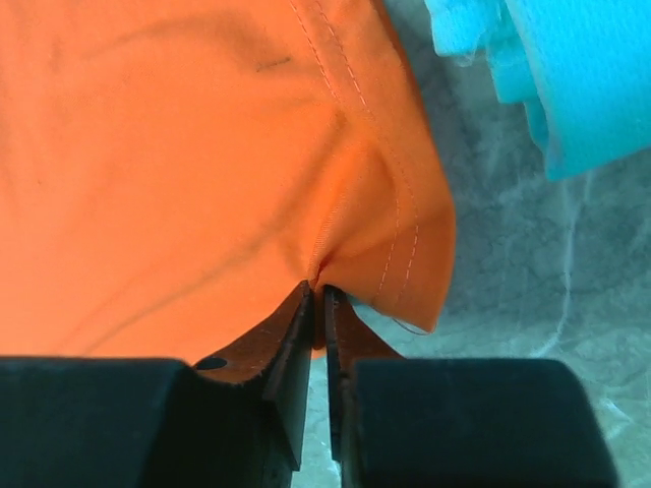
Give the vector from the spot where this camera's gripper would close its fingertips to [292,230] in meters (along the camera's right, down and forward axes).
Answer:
(-0.009, -0.023, -0.009)

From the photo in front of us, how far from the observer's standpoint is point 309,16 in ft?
0.353

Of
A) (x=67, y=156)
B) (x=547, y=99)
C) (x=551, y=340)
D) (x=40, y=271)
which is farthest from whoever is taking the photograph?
(x=40, y=271)

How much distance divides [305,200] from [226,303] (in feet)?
0.203

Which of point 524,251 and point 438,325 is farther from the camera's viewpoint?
point 438,325

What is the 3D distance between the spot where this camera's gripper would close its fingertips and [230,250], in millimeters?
38

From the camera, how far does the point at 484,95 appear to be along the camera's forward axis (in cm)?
10.3

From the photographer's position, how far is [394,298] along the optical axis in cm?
13.6

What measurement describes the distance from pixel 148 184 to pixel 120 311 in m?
0.073

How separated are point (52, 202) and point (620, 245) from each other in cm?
21.5

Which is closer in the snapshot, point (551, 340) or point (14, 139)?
point (551, 340)

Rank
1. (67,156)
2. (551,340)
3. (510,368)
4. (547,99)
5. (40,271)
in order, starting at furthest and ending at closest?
1. (40,271)
2. (67,156)
3. (551,340)
4. (547,99)
5. (510,368)

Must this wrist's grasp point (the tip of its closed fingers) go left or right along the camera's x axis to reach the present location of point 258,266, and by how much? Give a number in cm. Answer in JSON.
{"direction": "left", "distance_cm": 2.3}

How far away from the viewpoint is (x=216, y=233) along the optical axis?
15.2cm

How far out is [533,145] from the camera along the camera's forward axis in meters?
0.105

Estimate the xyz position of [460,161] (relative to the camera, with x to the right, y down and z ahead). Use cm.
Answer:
(3.6, -2.3, 11.3)

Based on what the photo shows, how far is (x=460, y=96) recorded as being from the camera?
0.346 ft

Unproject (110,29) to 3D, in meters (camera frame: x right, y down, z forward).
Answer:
(-0.074, -0.071, 0.132)

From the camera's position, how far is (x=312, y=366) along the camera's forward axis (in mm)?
174

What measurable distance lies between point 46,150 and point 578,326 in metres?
0.209

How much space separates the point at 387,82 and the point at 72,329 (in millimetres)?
202

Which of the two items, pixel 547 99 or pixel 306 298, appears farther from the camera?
pixel 306 298

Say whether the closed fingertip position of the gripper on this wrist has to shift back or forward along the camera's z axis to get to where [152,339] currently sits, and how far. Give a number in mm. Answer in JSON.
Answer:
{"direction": "forward", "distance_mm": 42}

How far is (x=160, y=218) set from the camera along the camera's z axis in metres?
0.159

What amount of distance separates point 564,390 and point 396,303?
0.105 m

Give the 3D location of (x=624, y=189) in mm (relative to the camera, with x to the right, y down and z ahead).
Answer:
(75, -13, 102)

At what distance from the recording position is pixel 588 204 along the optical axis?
0.349ft
